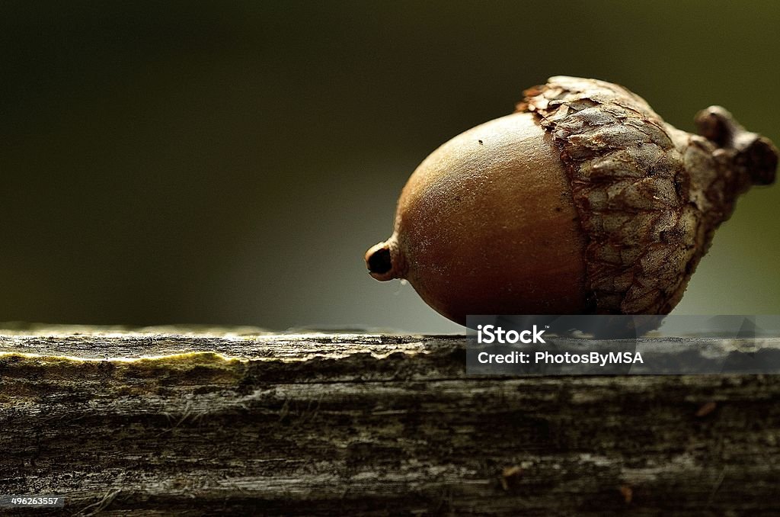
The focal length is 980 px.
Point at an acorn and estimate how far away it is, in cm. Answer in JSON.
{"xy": [571, 204], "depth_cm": 6.1}
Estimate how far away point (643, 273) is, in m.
0.062
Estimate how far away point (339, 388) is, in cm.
5.8
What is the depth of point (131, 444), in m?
0.058
